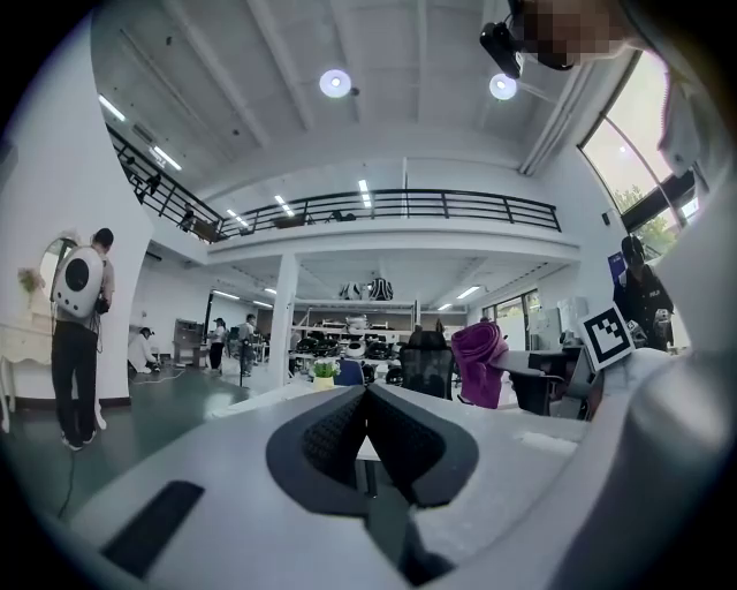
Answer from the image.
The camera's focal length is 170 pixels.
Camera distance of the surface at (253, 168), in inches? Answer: 153.5 inches.
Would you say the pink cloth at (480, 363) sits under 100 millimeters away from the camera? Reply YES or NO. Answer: NO
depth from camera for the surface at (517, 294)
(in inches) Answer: Maybe 149.5 inches.
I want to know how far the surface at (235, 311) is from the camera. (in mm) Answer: The surface at (235, 311) sits about 5311 millimeters away.
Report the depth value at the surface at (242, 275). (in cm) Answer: It's about 461.3 centimeters away.
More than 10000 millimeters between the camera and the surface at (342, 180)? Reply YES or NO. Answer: NO
